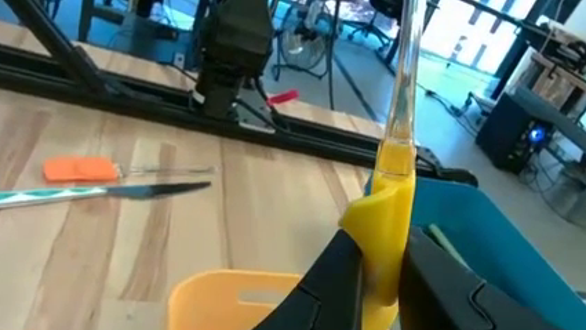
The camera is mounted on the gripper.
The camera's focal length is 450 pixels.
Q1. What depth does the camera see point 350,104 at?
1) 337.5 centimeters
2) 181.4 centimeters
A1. 1

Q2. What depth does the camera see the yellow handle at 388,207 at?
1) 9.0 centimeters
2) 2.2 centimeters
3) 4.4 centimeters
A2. 1

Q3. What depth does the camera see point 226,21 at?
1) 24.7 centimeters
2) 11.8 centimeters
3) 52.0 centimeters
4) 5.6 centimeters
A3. 3

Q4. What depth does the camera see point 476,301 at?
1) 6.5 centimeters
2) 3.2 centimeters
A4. 1

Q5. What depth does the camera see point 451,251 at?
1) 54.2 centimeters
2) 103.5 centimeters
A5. 1

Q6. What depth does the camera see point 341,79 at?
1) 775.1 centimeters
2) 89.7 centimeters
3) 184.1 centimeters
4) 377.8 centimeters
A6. 4

